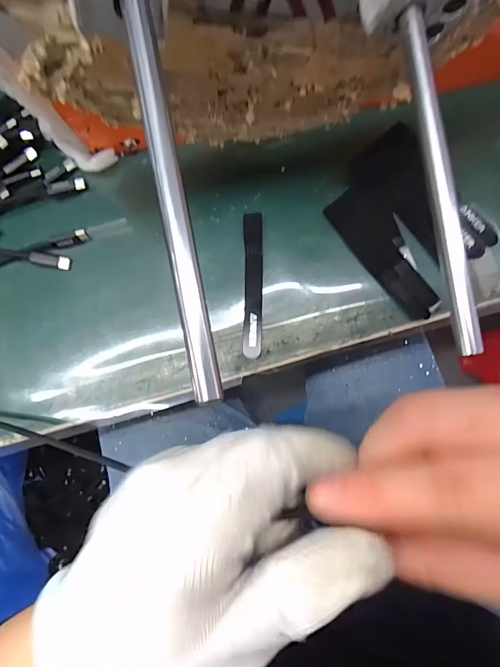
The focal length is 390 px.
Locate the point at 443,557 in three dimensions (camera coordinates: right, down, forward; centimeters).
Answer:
(5.9, 6.9, 12.1)

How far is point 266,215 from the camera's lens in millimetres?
276

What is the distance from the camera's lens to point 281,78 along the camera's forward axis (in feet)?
0.601

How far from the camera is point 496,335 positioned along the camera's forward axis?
2.913 feet

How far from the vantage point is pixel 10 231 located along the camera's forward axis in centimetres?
28.8

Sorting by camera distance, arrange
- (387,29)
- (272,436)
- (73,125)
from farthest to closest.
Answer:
(73,125), (387,29), (272,436)

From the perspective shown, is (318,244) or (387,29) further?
(318,244)

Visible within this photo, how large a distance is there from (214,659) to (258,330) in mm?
182

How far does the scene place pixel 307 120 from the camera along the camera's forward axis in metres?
0.214

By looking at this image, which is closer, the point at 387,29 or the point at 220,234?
the point at 387,29

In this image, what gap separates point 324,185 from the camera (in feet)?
0.909

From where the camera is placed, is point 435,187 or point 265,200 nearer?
point 435,187

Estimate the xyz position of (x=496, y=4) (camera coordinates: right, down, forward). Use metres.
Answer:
(0.101, -0.135, 0.162)

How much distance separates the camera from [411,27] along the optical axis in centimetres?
13.5

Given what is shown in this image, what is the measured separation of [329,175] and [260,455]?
22.5 centimetres

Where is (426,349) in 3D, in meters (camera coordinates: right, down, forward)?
(0.224, 0.020, 0.501)

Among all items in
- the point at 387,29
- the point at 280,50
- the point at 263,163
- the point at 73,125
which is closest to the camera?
the point at 387,29

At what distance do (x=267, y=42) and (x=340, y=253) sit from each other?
0.138 m

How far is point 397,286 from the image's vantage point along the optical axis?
26.8 cm

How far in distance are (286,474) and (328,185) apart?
8.72 inches

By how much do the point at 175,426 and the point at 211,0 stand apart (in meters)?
0.391

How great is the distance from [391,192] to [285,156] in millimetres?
78

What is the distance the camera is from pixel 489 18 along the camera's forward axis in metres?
0.170
